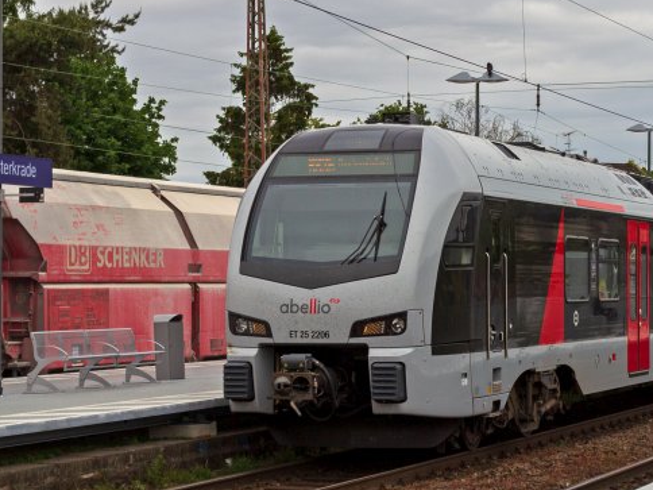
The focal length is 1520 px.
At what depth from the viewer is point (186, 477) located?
15.7 meters

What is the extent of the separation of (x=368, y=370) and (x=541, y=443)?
366cm

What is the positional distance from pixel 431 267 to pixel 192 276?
14.7m

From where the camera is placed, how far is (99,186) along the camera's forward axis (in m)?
27.2

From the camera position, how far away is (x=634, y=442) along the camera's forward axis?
690 inches

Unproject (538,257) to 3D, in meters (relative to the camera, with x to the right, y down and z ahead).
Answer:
(2.34, 0.13, 16.64)

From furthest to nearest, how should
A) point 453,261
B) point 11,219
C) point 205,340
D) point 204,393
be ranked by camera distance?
point 205,340
point 11,219
point 204,393
point 453,261

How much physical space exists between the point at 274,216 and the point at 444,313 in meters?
2.07

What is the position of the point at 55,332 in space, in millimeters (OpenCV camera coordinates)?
(-3608, 1182, 20956)

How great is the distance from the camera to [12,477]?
14.1m

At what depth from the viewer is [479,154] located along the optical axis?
15.7 meters

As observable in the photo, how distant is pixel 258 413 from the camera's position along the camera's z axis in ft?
54.3

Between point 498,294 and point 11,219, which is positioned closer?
point 498,294

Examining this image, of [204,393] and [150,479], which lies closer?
[150,479]

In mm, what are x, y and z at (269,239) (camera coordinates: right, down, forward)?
(-564, -53, 15332)

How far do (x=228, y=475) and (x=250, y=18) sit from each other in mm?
19330

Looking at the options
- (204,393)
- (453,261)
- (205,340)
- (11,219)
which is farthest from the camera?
(205,340)

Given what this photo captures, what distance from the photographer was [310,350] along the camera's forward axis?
1488 centimetres

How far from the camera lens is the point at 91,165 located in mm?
65716

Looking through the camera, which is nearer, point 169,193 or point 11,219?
point 11,219

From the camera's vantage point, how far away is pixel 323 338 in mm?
14612

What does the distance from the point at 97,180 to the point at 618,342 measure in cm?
1159

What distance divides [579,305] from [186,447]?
4.92 meters
